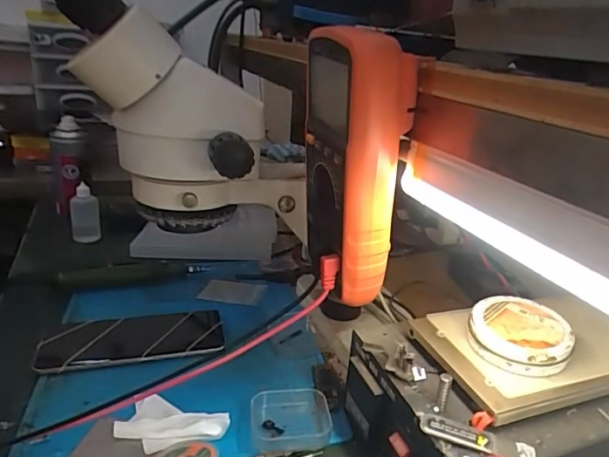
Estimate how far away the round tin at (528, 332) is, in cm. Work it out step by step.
Edges: (469, 336), (575, 336)
Actual size ≈ 7.9 cm
Size in the image = 575 - 469 = 106 px
Focal length ≈ 490 px
Depth = focal length * actual size / size in the image = 490 * 7.9 / 106 = 36.5 cm
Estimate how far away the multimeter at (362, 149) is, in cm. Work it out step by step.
Edges: (360, 26), (360, 306)
Actual size ≈ 19.7 cm
Size in the image = 306 - 26 = 280 px
Depth = focal length * actual size / size in the image = 490 * 19.7 / 280 = 34.5 cm
